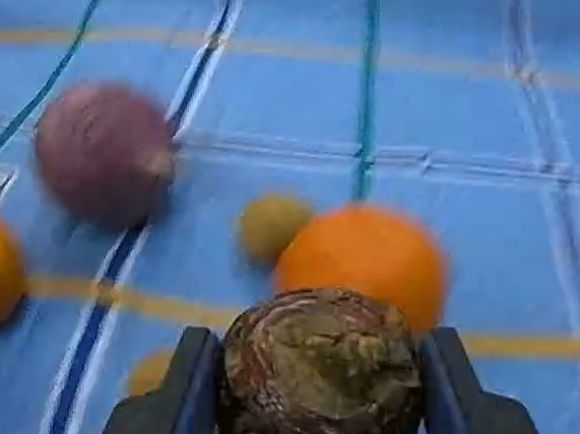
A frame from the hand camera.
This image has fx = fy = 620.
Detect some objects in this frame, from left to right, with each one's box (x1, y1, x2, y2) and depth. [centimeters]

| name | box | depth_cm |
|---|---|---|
| purple onion | [35, 82, 176, 227] | 18.9 |
| small yellow-green fruit | [123, 350, 173, 396] | 15.0 |
| small yellow-green fruit | [236, 193, 314, 269] | 19.3 |
| orange fruit | [274, 203, 448, 334] | 16.3 |

